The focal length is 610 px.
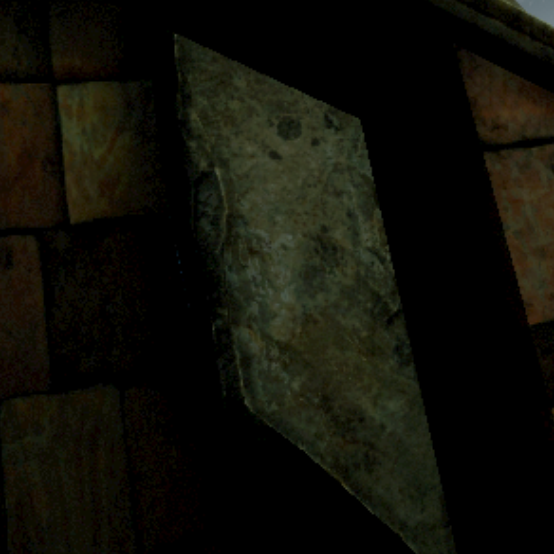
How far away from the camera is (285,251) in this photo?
14.2 ft

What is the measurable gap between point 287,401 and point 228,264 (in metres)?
0.98

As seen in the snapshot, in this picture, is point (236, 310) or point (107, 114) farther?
point (107, 114)

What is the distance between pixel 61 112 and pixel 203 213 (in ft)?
4.68

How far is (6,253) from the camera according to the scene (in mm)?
4233

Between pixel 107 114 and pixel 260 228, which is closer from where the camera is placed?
pixel 260 228

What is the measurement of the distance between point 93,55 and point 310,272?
2446 millimetres

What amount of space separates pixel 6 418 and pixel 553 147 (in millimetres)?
3674

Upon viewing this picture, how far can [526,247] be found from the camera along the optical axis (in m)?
2.39

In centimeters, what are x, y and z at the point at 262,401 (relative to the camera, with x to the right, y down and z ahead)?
(-12, 79, 426)

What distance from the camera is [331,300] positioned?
4.40 m

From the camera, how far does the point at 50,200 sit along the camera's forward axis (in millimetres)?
4375

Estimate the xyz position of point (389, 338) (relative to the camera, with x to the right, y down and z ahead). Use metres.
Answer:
(0.76, 0.39, 4.48)

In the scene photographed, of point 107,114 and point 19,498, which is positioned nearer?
point 19,498

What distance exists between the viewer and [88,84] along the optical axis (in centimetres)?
455

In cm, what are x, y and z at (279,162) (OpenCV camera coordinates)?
(1, -85, 436)

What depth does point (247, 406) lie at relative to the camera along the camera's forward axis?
13.9 feet

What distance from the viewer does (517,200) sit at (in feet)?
7.87

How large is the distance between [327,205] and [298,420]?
1.46 metres

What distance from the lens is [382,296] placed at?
445 centimetres

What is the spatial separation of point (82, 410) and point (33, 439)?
0.36m
